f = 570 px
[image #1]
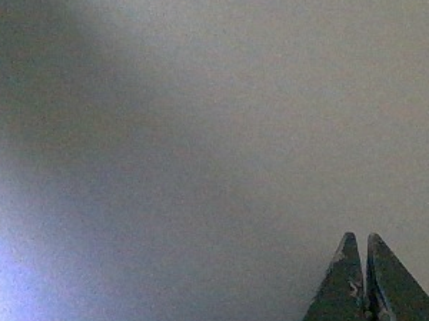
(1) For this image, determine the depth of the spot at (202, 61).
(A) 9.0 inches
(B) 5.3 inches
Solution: B
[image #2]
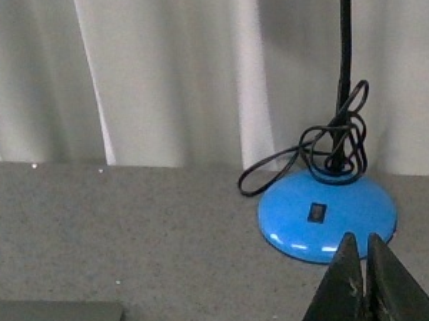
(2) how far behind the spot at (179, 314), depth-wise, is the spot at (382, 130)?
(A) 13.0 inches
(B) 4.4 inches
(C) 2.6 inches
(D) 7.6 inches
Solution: B
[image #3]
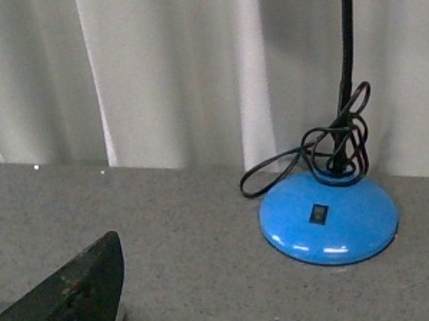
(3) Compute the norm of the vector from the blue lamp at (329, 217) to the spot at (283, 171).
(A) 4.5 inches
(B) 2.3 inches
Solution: A
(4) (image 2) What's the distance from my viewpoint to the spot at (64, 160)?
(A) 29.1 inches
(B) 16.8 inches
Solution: A
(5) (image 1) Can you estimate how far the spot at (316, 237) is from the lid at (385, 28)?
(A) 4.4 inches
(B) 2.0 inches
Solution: B
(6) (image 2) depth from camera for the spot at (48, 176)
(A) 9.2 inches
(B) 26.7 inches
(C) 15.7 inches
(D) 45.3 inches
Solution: B
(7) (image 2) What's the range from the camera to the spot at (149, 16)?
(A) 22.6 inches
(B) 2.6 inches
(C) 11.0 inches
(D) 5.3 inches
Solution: A
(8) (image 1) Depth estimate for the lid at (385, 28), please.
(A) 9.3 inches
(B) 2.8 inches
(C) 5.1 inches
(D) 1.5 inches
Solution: C
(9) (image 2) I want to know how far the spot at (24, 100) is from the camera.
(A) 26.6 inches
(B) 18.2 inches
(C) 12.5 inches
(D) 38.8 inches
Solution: A
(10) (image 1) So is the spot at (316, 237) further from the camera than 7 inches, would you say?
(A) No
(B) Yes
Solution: A
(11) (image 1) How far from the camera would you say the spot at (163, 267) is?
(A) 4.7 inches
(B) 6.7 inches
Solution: A
